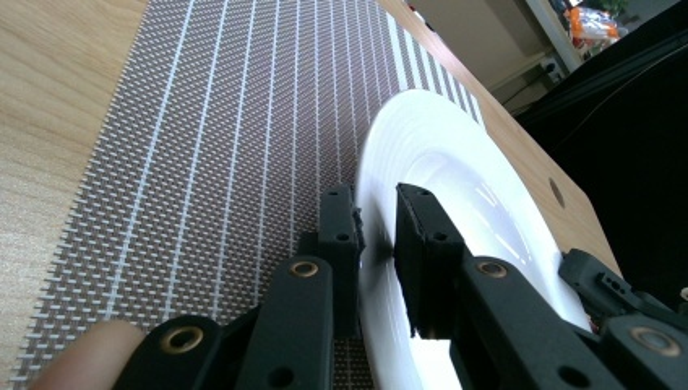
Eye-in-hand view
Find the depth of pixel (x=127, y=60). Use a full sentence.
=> The distance from the camera to pixel (x=127, y=60) is 10.9 cm.
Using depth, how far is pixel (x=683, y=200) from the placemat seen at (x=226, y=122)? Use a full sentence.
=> Measured in 3D, the distance from pixel (x=683, y=200) to the placemat seen at (x=226, y=122) is 159.2 cm.
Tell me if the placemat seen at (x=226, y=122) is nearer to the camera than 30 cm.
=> Yes.
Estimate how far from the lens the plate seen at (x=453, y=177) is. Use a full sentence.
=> The plate seen at (x=453, y=177) lies at roughly 20.3 cm from the camera.
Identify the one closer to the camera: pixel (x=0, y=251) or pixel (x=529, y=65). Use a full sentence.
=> Checking pixel (x=0, y=251) against pixel (x=529, y=65), the one with less depth is pixel (x=0, y=251).
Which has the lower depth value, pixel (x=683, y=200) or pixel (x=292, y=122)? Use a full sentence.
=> Between pixel (x=683, y=200) and pixel (x=292, y=122), the lens is nearest to pixel (x=292, y=122).
